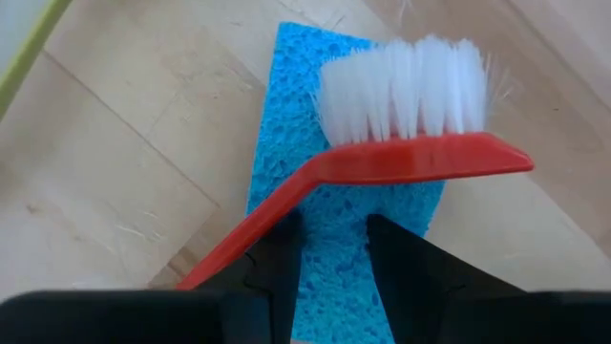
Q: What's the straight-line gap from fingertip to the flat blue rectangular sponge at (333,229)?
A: roughly 0.2 cm
